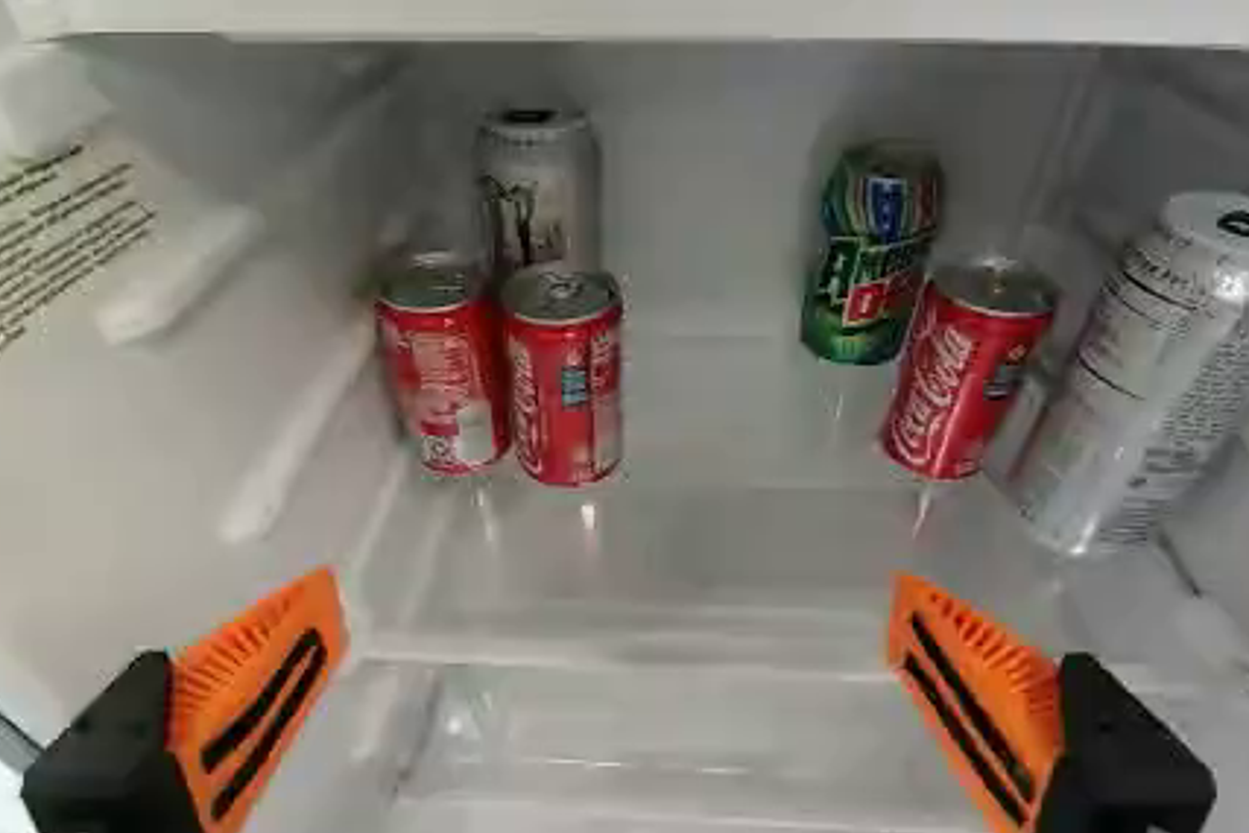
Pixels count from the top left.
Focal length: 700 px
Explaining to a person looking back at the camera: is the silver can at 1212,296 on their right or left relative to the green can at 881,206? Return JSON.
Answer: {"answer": "left"}
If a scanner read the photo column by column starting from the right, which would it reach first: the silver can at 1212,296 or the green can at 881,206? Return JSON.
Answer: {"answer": "the silver can"}
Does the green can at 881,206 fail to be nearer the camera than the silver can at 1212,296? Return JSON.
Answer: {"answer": "yes"}
